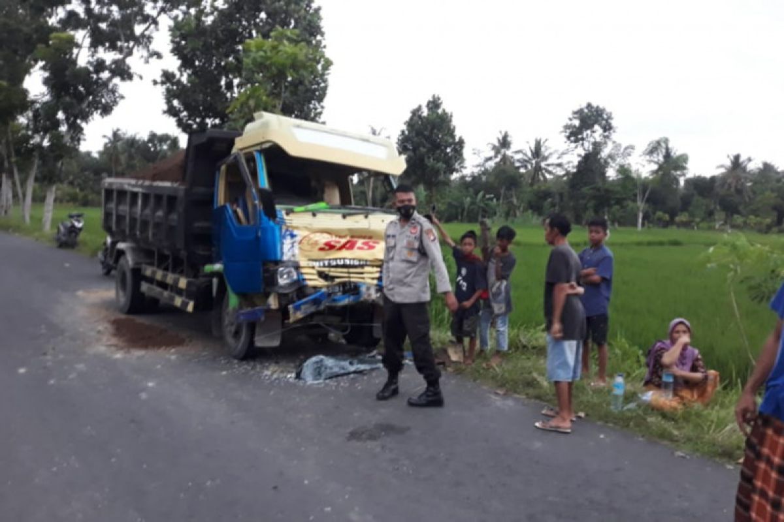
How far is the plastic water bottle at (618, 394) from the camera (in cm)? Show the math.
Edge pixels: (619, 373), (617, 410)
Actual span ≈ 28.7 cm
Span in the image = √((619 − 617)² + (410 − 373)²) = 37 px
Focal length ≈ 660 px
Depth = focal length × actual span ÷ span in the image = 660 × 28.7 ÷ 37 = 511.9 cm
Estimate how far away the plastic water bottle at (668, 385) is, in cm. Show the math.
Edge pixels: (668, 370), (666, 397)
Actual span ≈ 21.3 cm
Span in the image = √((668 − 666)² + (397 − 370)²) = 27 px
Depth = focal length × actual span ÷ span in the image = 660 × 21.3 ÷ 27 = 520.7 cm
